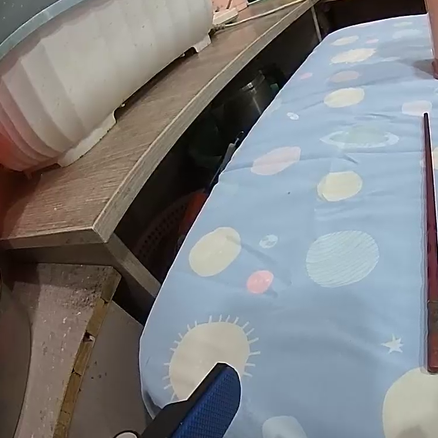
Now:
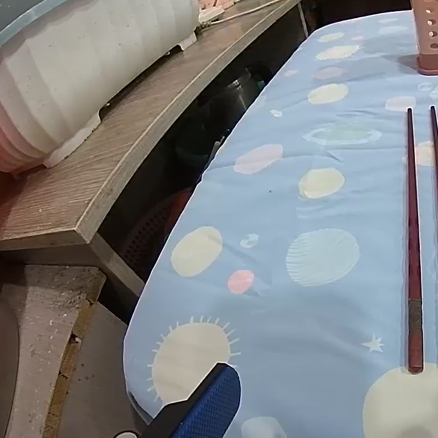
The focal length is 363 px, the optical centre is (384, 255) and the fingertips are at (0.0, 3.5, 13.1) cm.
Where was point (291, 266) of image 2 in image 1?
[310, 267]
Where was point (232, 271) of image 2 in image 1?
[251, 271]
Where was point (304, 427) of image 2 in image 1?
[321, 426]
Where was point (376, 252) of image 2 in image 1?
[394, 254]
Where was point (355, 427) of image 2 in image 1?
[373, 426]
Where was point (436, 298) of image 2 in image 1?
out of view
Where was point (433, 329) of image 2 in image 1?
out of view
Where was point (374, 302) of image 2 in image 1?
[392, 303]
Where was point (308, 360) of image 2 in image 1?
[326, 360]
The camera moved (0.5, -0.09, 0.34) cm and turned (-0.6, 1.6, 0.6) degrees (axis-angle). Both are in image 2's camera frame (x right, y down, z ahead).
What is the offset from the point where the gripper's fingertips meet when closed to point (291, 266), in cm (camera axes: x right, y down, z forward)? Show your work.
Match in image 1: (310, 267)
Lens distortion: small
Without the rotation = (310, 267) rotated by (0.6, -1.6, -0.6) degrees = (300, 264)
Parallax in x = 300 - 291 = 9 px, too small to triangulate
Estimated depth ≈ 22.3 cm
Right of the camera ≈ -5.9 cm
Down from the camera ≈ 0.7 cm
Offset = (right, down, depth) - fingertips = (-5.9, 0.7, 22.3) - (0.0, 3.5, 13.1) = (-5.9, -2.8, 9.2) cm
Between the fingers? no
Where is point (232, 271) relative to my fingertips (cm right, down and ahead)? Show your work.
Match in image 1: (251, 271)
Lens distortion: too large to triangulate
Estimated depth ≈ 22.9 cm
Right of the camera ≈ -10.2 cm
Down from the camera ≈ 1.1 cm
Offset = (right, down, depth) - fingertips = (-10.2, 1.1, 22.9) - (0.0, 3.5, 13.1) = (-10.2, -2.4, 9.8) cm
Between the fingers? no
